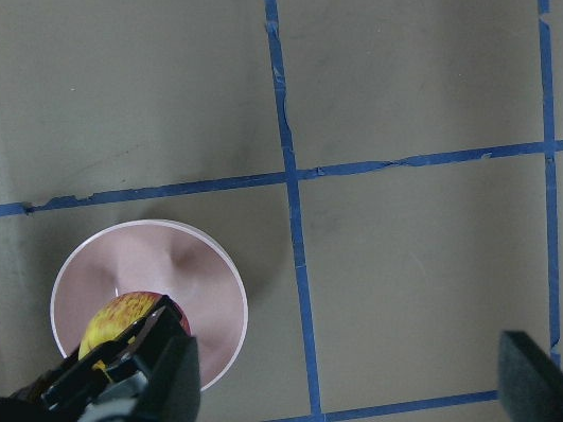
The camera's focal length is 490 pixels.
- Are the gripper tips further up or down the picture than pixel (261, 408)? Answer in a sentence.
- In the picture, the gripper tips appear further up.
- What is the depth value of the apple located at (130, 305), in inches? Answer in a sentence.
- Seen from the camera, the apple located at (130, 305) lies at a depth of 13.6 inches.
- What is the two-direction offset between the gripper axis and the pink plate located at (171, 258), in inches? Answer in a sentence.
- The sideways and vertical offset from the gripper's axis to the pink plate located at (171, 258) is 5.4 inches left and 1.9 inches down.
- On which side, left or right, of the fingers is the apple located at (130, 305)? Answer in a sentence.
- To grasp the apple located at (130, 305), the jaws have to slide left.
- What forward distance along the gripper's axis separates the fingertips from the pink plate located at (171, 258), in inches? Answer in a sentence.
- The pink plate located at (171, 258) lies ahead of the gripper tips, along the gripper axis, by 10.9 inches.
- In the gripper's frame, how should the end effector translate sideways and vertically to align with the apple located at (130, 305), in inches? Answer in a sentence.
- The sideways and vertical offset from the gripper's axis to the apple located at (130, 305) is 5.4 inches left and 2.2 inches down.
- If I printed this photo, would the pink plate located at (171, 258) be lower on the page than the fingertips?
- No.
